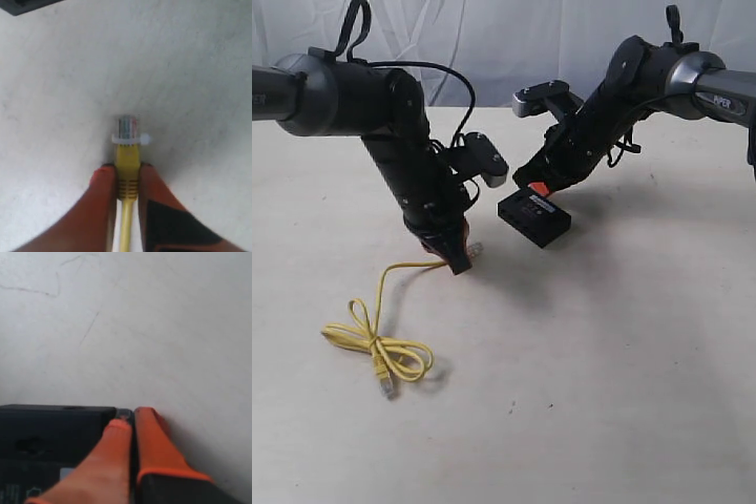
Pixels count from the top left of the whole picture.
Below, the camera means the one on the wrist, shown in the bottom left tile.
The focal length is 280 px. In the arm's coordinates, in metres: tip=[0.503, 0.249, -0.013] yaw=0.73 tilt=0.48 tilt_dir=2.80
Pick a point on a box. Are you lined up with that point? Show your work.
Box: pixel (33, 446)
Where the gripper would land: (135, 428)
Error right in the image ≈ -0.032 m
Error up in the image ≈ -0.002 m
Image right, in the arm's axes = (cos(yaw), sin(yaw)) = (cos(0.73), sin(0.73)) = (0.745, 0.667)
Image up, in the arm's axes = (-sin(yaw), cos(yaw)) = (-0.667, 0.745)
Move = error right × image right + error up × image up = -0.032 × (0.745, 0.667) + (-0.002) × (-0.667, 0.745) = (-0.023, -0.023) m
Goal = tip + move = (0.503, 0.249) + (-0.023, -0.023) = (0.480, 0.226) m
Distance to move = √((-0.023)² + (-0.023)²) = 0.033 m
Lined up (within 0.02 m)? 0.033 ≥ 0.02, so no
